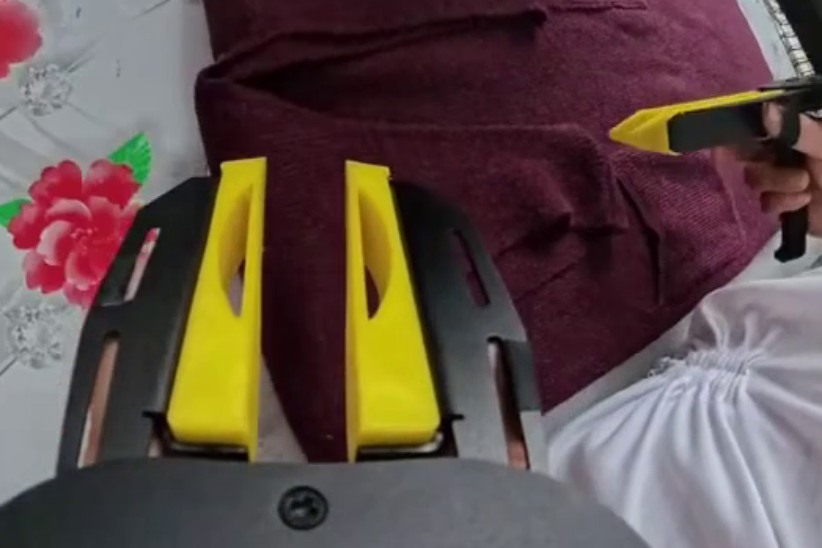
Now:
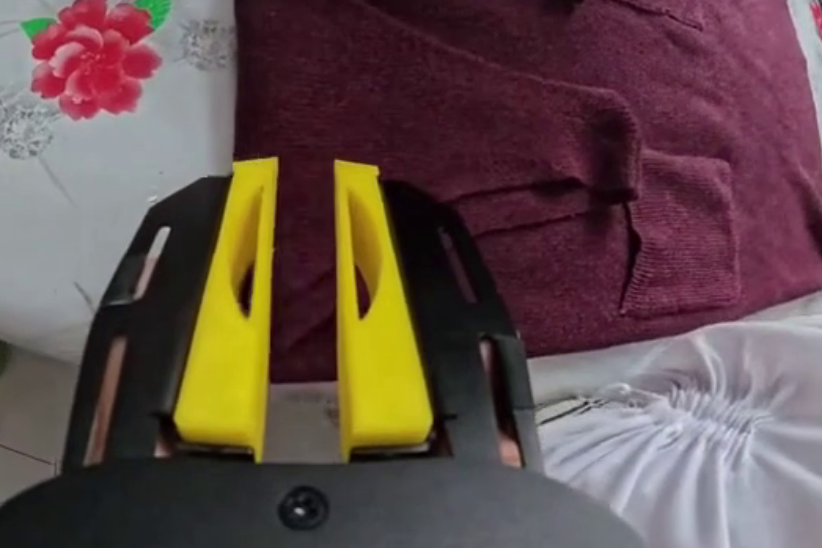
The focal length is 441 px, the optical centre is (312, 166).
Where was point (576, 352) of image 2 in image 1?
[630, 356]
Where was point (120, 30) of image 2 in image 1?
[104, 194]
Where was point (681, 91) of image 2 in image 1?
[645, 76]
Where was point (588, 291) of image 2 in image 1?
[626, 299]
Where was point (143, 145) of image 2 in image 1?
hidden
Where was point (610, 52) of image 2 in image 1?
[578, 64]
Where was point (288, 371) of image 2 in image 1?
hidden
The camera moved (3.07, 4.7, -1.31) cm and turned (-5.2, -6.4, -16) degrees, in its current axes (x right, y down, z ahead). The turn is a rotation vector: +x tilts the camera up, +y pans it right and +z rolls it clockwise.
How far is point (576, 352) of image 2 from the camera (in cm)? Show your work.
In image 1: (630, 356)
Lens distortion: too large to triangulate
Estimated depth ≈ 24.3 cm
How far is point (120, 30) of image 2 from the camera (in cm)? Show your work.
In image 1: (104, 194)
Lens distortion: too large to triangulate
Estimated depth ≈ 23.5 cm
